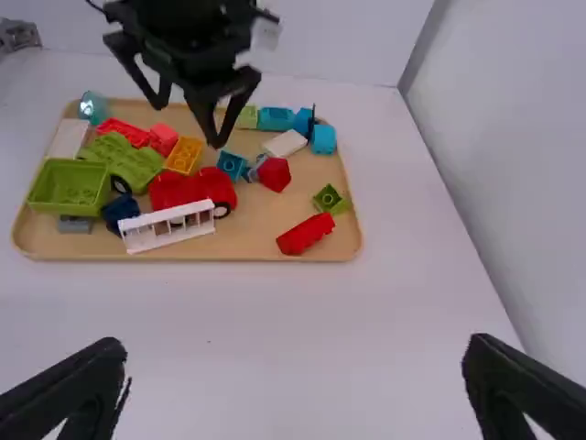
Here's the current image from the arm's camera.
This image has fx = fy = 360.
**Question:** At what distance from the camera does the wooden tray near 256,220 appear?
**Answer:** 43.8 cm

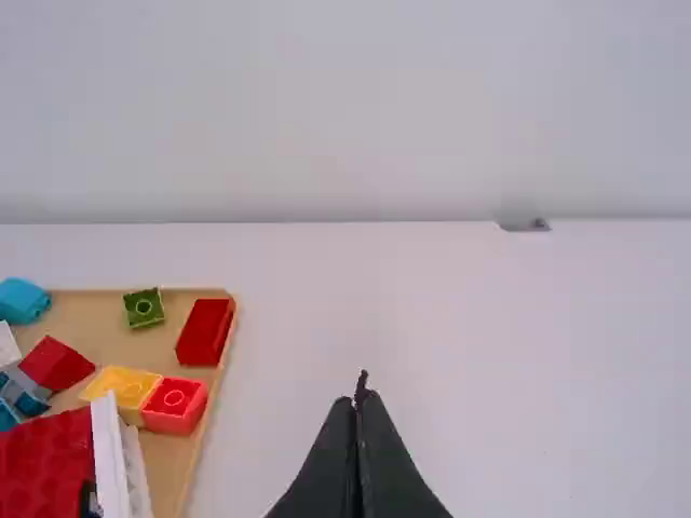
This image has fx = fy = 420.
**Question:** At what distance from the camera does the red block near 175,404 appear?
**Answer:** 28.9 cm

